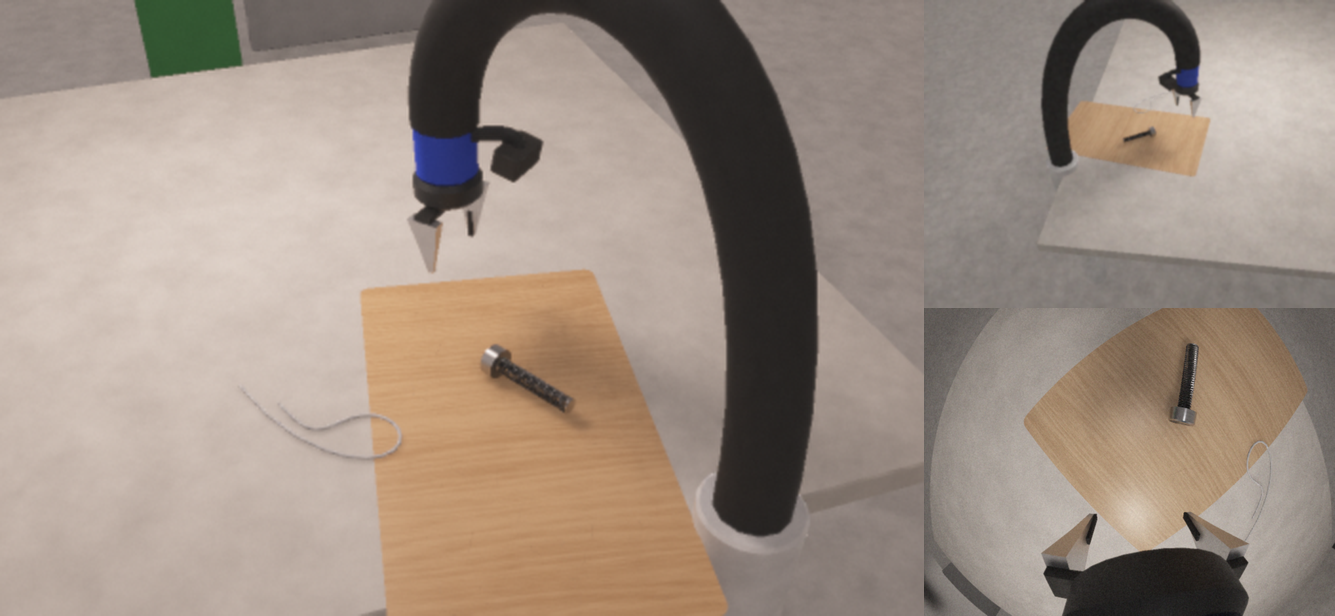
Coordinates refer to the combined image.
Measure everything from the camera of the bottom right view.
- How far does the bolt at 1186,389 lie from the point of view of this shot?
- 15.9 cm
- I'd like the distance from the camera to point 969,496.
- 20.8 cm
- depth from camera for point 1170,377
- 17.6 cm
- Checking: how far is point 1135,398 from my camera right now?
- 18.1 cm
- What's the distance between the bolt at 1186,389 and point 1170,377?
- 3.2 cm
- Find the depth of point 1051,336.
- 16.4 cm
